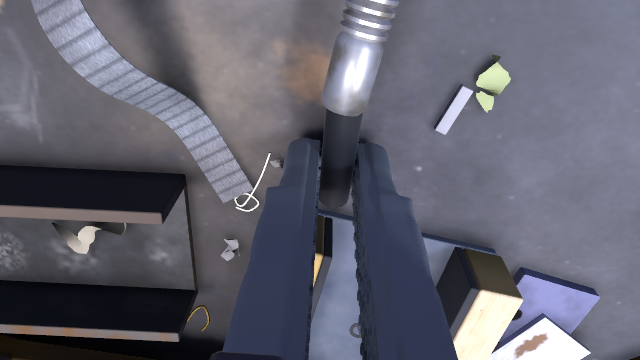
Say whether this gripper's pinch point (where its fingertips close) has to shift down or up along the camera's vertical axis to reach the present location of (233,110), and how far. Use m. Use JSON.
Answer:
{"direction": "up", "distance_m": 0.019}

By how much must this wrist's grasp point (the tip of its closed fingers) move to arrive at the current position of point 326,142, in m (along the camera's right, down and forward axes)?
(-0.004, -0.005, -0.023)

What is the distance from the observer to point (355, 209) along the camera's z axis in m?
0.138

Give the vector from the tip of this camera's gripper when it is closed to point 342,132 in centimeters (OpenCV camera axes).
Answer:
(0.1, -0.8, -3.0)

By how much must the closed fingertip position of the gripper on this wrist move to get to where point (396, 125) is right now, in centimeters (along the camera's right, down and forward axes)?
(2.2, -1.3, 0.0)

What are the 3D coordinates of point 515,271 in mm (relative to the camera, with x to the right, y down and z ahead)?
(83, 39, 198)

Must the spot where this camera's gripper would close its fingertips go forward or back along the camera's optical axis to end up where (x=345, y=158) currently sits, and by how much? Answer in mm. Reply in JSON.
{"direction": "back", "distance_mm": 21}

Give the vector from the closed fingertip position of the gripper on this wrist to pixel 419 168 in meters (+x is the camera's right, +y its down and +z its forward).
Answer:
(0.032, 0.002, 0.008)

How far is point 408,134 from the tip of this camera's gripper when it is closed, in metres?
0.028

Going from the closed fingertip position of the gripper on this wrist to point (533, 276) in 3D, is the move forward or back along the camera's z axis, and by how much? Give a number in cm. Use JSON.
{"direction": "forward", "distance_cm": 2.5}

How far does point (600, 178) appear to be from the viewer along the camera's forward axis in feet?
0.577

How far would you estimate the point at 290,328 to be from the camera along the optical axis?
8.4 cm

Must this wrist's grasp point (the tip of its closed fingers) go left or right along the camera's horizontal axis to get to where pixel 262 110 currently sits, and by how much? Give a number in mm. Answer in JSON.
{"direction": "left", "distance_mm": 27}

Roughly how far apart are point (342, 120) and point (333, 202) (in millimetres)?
39

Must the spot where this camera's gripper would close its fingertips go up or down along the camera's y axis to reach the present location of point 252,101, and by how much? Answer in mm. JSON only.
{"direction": "up", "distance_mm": 22}

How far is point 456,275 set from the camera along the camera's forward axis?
17.9cm

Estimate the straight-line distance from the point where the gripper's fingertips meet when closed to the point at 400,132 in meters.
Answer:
0.026

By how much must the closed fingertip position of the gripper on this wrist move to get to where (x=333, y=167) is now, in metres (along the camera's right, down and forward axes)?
(-0.002, 0.002, -0.018)
